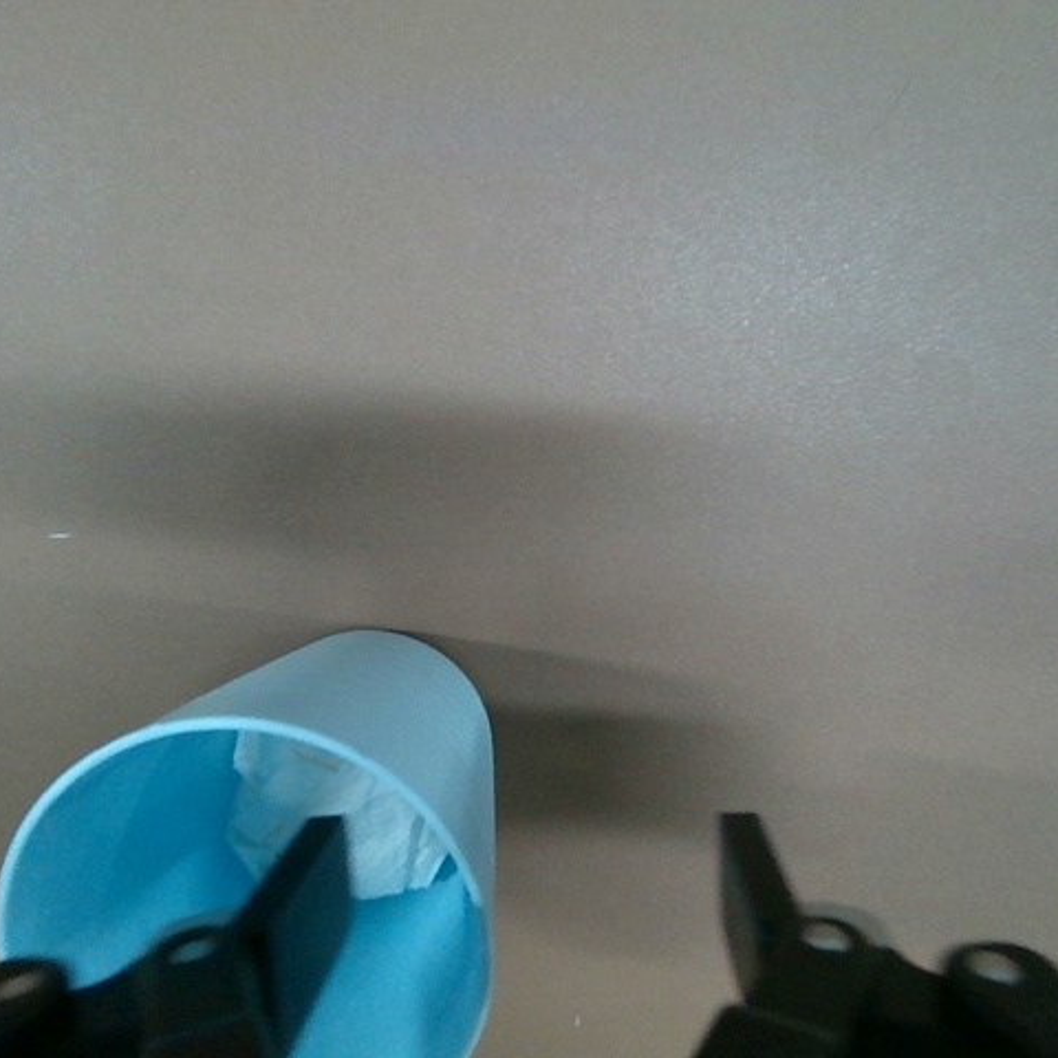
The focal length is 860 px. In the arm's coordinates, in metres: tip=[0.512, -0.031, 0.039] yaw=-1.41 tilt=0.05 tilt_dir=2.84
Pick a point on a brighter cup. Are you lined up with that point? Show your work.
Brighter cup: pixel (124, 858)
Going straight down, the gripper lands at: (550, 745)
Gap right in the image ~ -0.076 m
Gap up in the image ~ 0.001 m
Image right, in the arm's axes = (cos(yaw), sin(yaw)) = (cos(-1.41), sin(-1.41)) = (0.160, -0.987)
Image up, in the arm's axes = (-sin(yaw), cos(yaw)) = (0.987, 0.160)
Move = gap right * image right + gap up * image up = -0.076 * (0.160, -0.987) + 0.001 * (0.987, 0.160) = (-0.011, 0.075) m
Target = tip + move = (0.512, -0.031) + (-0.011, 0.075) = (0.501, 0.044) m
Distance to move = sqrt((-0.011)**2 + 0.075**2) = 0.076 m
Lined up (within 0.02 m)? 0.076 >= 0.02, so no
